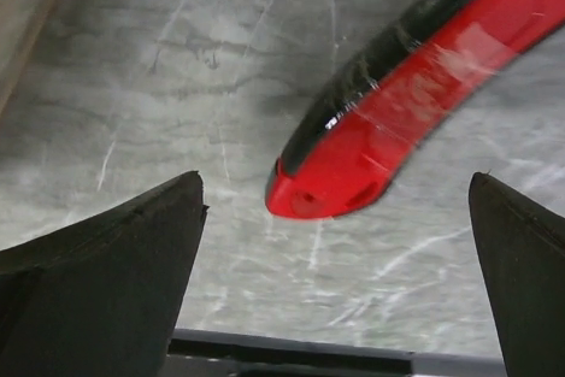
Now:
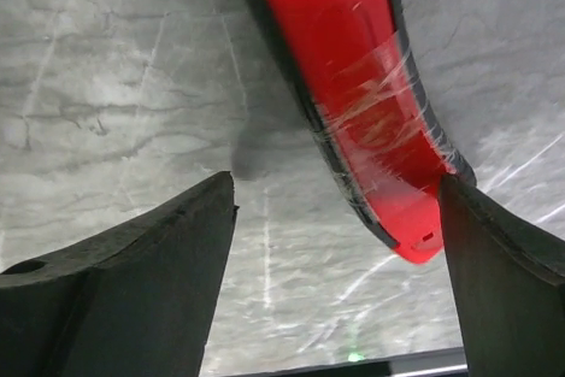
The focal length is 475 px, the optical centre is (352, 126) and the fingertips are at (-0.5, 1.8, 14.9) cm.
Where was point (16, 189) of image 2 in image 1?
[134, 106]
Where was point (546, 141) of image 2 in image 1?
out of view
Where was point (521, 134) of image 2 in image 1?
out of view
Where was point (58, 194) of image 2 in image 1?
[165, 117]
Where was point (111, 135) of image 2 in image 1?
[219, 70]
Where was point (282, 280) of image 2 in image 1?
[330, 242]
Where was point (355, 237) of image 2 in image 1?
[404, 211]
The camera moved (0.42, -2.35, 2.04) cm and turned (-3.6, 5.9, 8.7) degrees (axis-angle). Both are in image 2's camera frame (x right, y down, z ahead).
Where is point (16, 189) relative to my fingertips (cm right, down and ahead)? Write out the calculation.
Same point in image 1: (134, 106)
Lens distortion: small
With the camera's turn undone = (134, 106) rotated by (3.6, -5.9, -8.7) degrees = (68, 113)
Shift in y = 113 - 189 = -76 px
Pixels from centre = 113 - 126 = -13 px
Depth = (focal length · move down - pixels from centre · move ahead) / shift = (475 · (-2.35) - (-13) · 2.04) / (-76) = (-1116.25 - (-26.52)) / (-76) = -1089.73 / (-76) = 14.3 cm
Right of the camera ≈ -10.3 cm
Down from the camera ≈ 1.9 cm
Offset = (right, down, depth) - fingertips = (-10.3, 1.9, 14.3) - (-0.5, 1.8, 14.9) = (-9.8, 0.1, -0.6) cm
Between the fingers? no
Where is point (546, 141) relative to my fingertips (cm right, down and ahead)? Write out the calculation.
Same point in image 1: out of view, so can't triangulate
Depth by eye ≈ 17.5 cm
Right of the camera = (x - centre x) · depth / focal length = (546 - 352) · 17.5 / 475 = 7.1 cm
Down from the camera = (y - centre y) · depth / focal length = (141 - 126) · 17.5 / 475 = 0.6 cm
Offset = (right, down, depth) - fingertips = (7.1, 0.6, 17.5) - (-0.5, 1.8, 14.9) = (7.6, -1.2, 2.6) cm
Between the fingers? no
